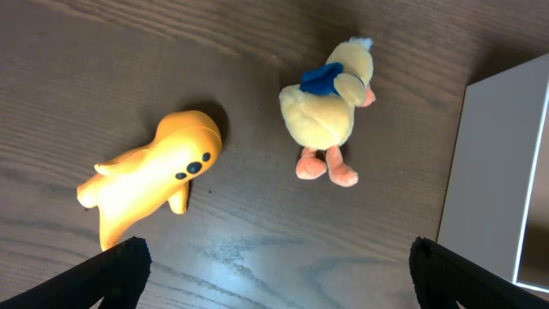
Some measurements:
Prompt: Is the orange toy at (x=141, y=179) left or right of the robot hand?
Response: left

Prompt: Which way should you move, and how far in each direction, so you point directly at the plush duck at (x=319, y=102), in centimetres? Positive means right and down.
Response: (3.9, -0.4)

Prompt: tcp to the plush duck at (x=319, y=102) along the approach axis, how far
I need it in centimetres.
Response: 17.6

